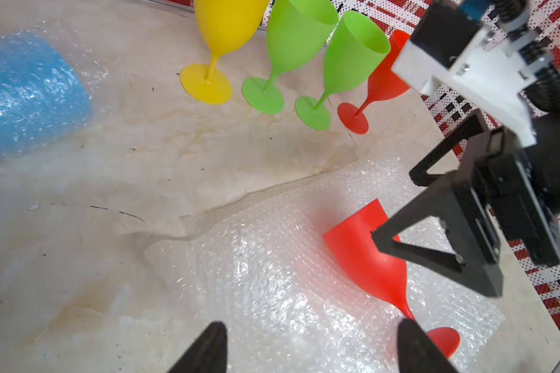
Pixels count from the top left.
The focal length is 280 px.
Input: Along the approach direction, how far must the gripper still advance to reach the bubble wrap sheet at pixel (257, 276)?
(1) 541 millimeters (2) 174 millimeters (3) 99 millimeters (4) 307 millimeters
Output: 2
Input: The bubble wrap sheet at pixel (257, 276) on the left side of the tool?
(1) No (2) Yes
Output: 2
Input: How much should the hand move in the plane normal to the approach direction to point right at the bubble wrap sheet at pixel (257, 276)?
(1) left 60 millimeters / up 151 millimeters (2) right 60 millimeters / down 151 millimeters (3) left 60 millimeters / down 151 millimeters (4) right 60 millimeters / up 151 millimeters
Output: 3
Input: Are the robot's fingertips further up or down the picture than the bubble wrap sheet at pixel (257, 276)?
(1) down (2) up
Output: 1
